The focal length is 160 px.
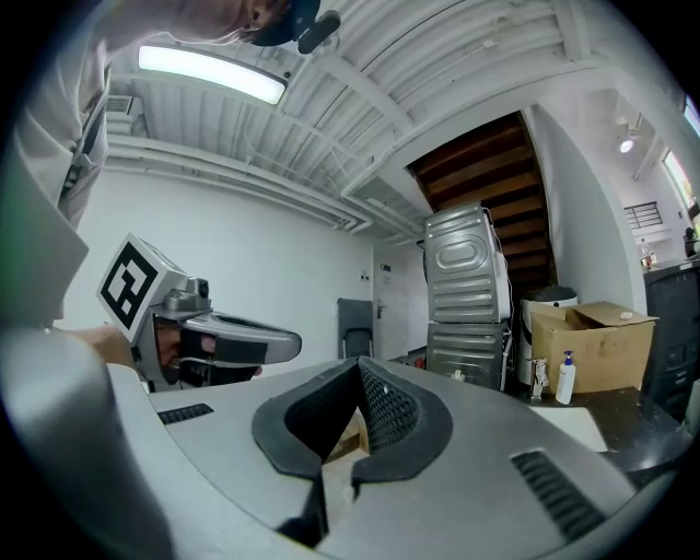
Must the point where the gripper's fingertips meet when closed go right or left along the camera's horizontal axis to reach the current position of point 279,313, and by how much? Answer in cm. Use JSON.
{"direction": "left", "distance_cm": 87.2}

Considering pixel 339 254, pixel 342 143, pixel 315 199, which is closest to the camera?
pixel 342 143

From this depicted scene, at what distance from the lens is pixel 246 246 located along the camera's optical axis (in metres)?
1.622

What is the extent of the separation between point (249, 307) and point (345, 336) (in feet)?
3.877

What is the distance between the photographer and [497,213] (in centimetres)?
142.8

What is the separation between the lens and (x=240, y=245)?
1.575 meters

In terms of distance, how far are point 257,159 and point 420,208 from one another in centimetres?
215.4

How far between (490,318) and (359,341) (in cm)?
170.1

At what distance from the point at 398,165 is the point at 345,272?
5.161 feet

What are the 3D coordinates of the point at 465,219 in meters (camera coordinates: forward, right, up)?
(0.981, 0.746, 0.406)

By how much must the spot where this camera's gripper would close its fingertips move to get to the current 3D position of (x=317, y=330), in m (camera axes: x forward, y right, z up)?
(1.910, -0.489, -0.617)

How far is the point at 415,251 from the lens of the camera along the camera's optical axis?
12.635ft

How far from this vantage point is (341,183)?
199.7 centimetres

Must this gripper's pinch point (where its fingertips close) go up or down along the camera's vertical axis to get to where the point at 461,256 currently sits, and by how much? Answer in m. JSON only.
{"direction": "up", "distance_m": 0.198}

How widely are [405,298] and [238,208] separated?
318.9 cm

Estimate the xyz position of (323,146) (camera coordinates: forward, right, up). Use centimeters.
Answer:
(143.9, -35.1, 138.6)

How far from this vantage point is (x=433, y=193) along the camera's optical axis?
1625 mm

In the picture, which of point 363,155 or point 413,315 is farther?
point 413,315

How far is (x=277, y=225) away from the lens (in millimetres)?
1882

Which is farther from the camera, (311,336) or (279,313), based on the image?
(311,336)

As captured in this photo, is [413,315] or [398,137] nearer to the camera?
[398,137]

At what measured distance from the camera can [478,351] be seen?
0.812 meters

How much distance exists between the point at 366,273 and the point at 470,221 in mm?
1914

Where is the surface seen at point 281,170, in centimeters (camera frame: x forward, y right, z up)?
(173.3, -93.3, 134.7)

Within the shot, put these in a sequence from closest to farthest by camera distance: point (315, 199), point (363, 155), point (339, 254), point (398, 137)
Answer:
point (398, 137) → point (363, 155) → point (315, 199) → point (339, 254)

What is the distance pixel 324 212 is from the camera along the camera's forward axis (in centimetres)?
226.6

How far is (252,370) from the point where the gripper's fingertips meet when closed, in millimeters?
101
